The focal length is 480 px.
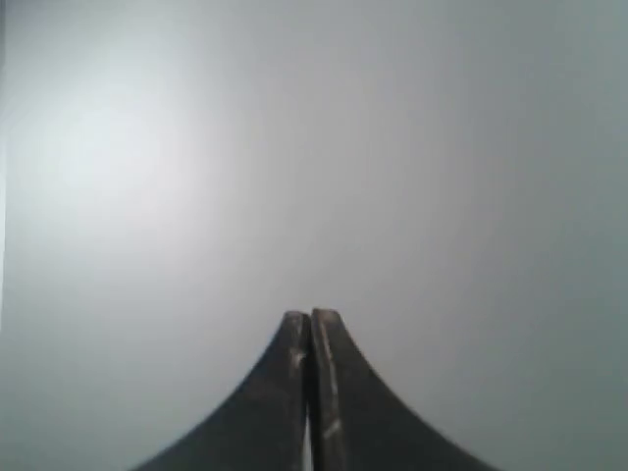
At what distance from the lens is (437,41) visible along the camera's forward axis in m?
0.355

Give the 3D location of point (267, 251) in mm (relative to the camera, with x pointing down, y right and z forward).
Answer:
(25, -31, 336)

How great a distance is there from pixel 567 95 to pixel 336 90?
0.539 ft

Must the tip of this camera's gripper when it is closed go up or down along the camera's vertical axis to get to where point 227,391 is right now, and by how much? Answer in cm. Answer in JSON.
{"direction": "down", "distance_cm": 8.6}

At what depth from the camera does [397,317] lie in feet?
1.083

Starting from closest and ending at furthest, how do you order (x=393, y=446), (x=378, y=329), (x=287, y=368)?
(x=393, y=446), (x=287, y=368), (x=378, y=329)

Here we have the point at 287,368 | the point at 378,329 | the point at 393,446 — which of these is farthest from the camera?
the point at 378,329

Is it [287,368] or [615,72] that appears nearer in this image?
[287,368]

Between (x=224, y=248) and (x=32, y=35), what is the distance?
216 mm

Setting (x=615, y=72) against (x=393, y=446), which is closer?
(x=393, y=446)

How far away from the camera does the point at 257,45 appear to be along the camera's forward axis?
35.6 centimetres

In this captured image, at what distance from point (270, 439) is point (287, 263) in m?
0.269

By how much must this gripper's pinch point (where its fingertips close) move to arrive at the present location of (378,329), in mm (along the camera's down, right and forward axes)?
(46, 45, 209)

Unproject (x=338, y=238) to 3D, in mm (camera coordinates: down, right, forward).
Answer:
(16, 18, 337)

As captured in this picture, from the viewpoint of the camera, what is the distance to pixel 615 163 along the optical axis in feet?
1.113

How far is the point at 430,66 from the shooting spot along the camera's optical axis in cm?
35.2

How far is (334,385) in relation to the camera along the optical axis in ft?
0.268

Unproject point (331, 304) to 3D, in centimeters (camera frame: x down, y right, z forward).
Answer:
(6.1, 1.3, 33.2)

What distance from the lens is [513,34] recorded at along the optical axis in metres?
0.354

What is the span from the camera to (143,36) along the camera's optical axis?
0.359m

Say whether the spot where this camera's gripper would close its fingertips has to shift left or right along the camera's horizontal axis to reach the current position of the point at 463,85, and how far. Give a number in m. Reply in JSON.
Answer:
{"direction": "right", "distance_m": 0.109}

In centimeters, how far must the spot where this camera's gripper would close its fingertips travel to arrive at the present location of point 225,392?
23.0

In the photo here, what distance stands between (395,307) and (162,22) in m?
0.268

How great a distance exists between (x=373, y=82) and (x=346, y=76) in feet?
0.065

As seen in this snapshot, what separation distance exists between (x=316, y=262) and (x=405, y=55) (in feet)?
0.538

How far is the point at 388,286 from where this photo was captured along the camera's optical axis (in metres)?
0.333

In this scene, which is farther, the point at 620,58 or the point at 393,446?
the point at 620,58
